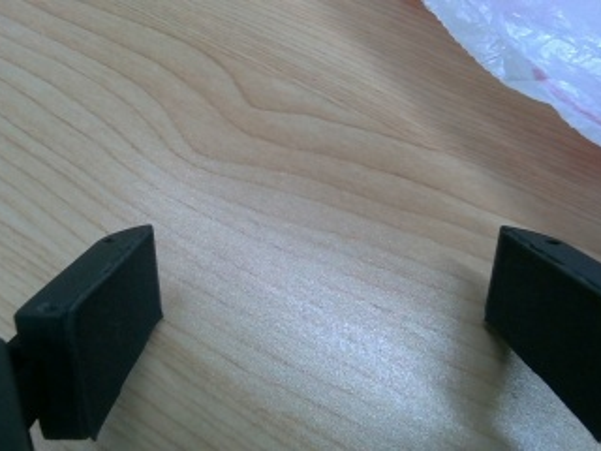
Operator: Work out how far the spot at pixel (32, 141) is from the camera's viewpoint.
Robot: 12.7 cm
Operator: Give me the range from the camera to the spot at pixel (64, 213).
Robot: 11.5 cm
Operator: Which sits closer to the camera, the spot at pixel (586, 359) or the spot at pixel (308, 36), in this frame?
Robot: the spot at pixel (586, 359)
Operator: the depth at the spot at pixel (370, 373)?
Robot: 9.7 cm
Operator: What's the straight distance from the spot at pixel (123, 55) over to the spot at pixel (32, 141)?
Robot: 4.5 cm
Operator: I want to know how far the spot at pixel (579, 333) is from the camera.
Robot: 6.9 cm
Operator: The spot at pixel (586, 359) from the spot at pixel (308, 36), distance?
Robot: 13.3 cm
